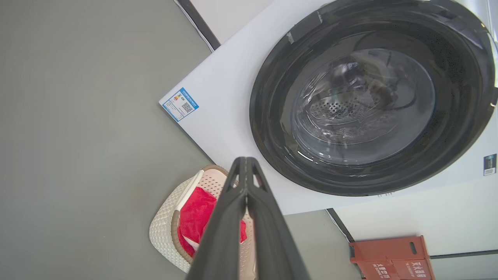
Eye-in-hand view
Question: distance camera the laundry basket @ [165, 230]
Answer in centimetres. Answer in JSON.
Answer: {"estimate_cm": 38.5}

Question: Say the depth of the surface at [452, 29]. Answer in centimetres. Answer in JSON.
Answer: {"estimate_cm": 28.9}

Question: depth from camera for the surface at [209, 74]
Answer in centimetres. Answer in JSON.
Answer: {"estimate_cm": 48.2}

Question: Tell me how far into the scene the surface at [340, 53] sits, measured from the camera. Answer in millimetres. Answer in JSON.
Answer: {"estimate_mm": 370}

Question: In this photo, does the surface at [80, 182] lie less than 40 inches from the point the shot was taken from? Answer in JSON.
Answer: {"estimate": true}

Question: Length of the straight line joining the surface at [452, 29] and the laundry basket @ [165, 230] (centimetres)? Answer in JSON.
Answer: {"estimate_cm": 62.6}

